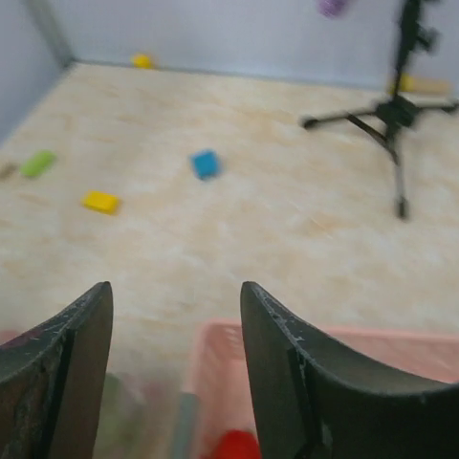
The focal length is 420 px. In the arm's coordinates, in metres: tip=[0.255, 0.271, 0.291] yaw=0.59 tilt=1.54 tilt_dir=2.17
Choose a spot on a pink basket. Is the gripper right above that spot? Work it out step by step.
Pink basket: pixel (448, 359)
Where the gripper would land: (256, 448)
Gap right in the image ≈ 0.161 m
Gap up in the image ≈ 0.045 m
Image right, in the arm's axes = (cos(yaw), sin(yaw)) = (cos(0.59), sin(0.59)) = (0.831, 0.556)
Image up, in the arm's axes = (-sin(yaw), cos(yaw)) = (-0.556, 0.831)
Move = gap right × image right + gap up × image up = 0.161 × (0.831, 0.556) + 0.045 × (-0.556, 0.831) = (0.109, 0.127) m
New position = tip + move = (0.255, 0.271) + (0.109, 0.127) = (0.364, 0.398) m
Distance to move = √(0.109² + 0.127²) = 0.167 m
Lined up (within 0.02 m)? 0.167 ≥ 0.02, so no
